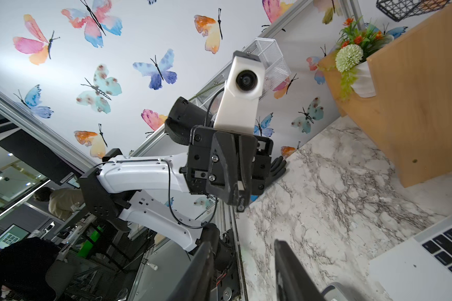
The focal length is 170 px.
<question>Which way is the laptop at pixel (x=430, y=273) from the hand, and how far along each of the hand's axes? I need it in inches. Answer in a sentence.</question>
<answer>To bring the fingertips to the laptop at pixel (x=430, y=273), the gripper must move 11.7 in right, 7.6 in down and 4.3 in forward.</answer>
